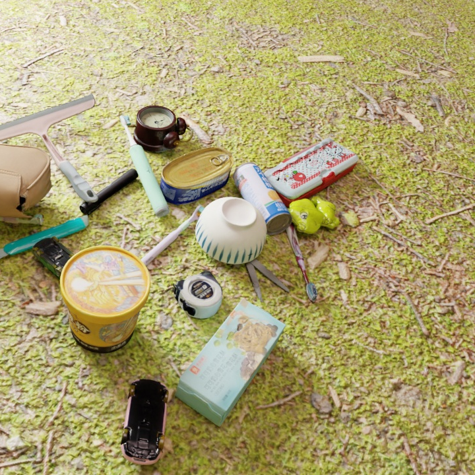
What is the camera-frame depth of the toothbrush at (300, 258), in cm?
100.4
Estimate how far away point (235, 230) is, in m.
0.94
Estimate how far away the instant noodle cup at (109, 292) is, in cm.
83.4
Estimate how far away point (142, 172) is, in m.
1.06
